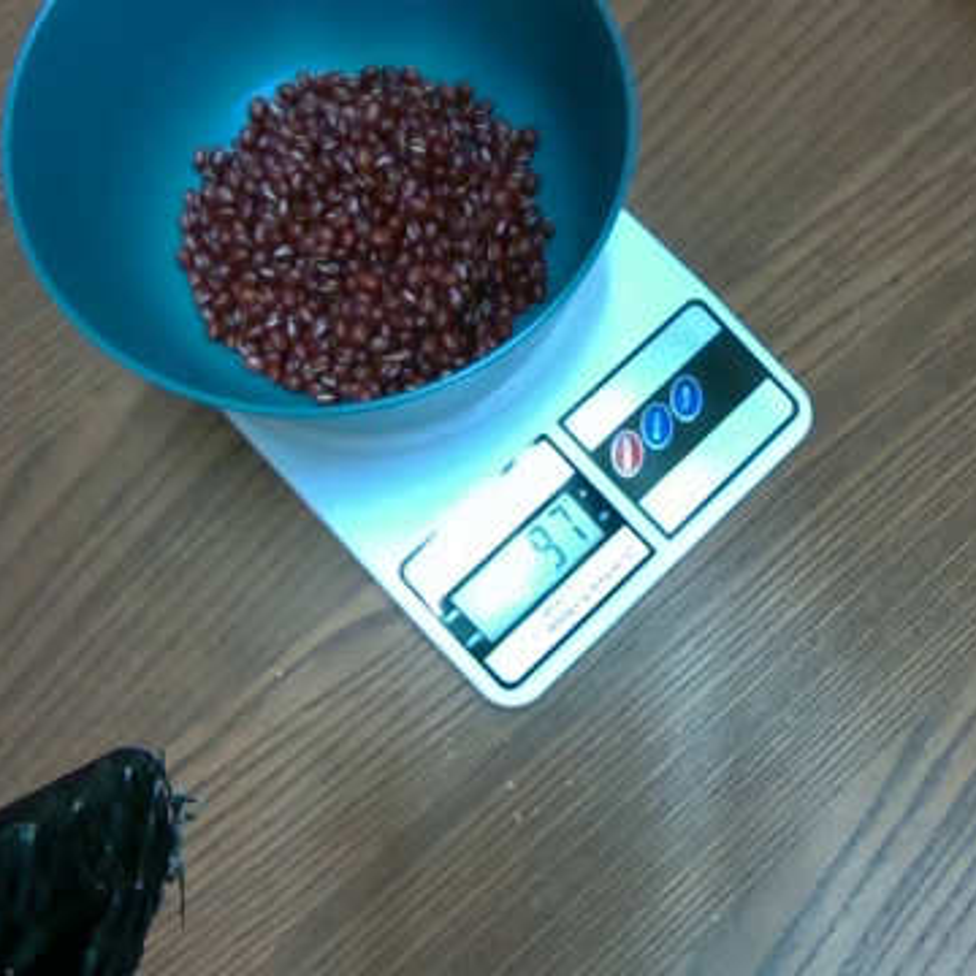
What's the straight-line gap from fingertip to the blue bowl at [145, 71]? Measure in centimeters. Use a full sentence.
Right now, the blue bowl at [145, 71] is 27.6 cm from the gripper tips.
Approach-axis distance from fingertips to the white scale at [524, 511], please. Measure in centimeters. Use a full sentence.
The white scale at [524, 511] lies ahead of the gripper tips, along the gripper axis, by 19.3 cm.
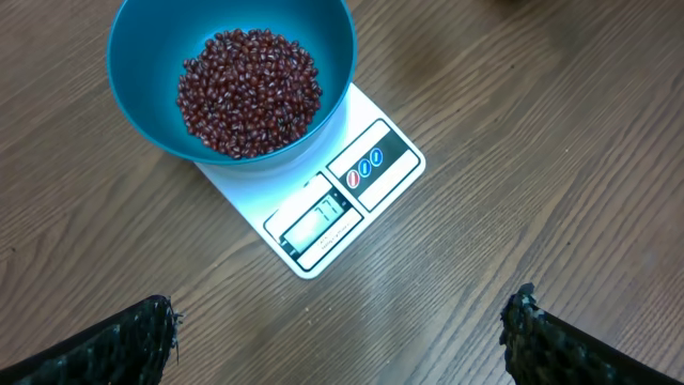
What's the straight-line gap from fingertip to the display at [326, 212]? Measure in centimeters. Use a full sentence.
Right now, the display at [326, 212] is 20.3 cm from the gripper tips.
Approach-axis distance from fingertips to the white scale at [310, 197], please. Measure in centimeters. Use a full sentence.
The white scale at [310, 197] lies ahead of the gripper tips, along the gripper axis, by 19.5 cm.
